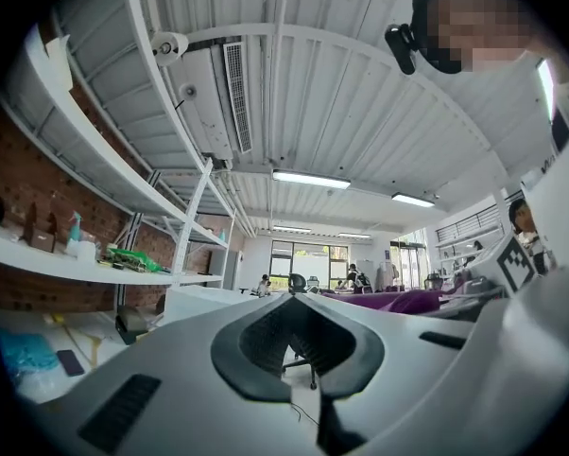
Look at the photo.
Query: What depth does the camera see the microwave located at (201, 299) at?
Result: Estimated at 1.9 ft.
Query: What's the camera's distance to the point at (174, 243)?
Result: That's 5.3 ft.
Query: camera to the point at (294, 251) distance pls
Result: The depth is 16.5 ft.
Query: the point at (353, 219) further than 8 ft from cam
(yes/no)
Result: Yes
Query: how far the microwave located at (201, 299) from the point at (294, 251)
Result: 14.8 ft or so.
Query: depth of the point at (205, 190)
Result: Depth: 4.4 ft.
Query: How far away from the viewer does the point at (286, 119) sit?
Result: Roughly 5.0 ft.
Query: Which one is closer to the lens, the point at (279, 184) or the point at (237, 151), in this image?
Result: The point at (237, 151), it seems.
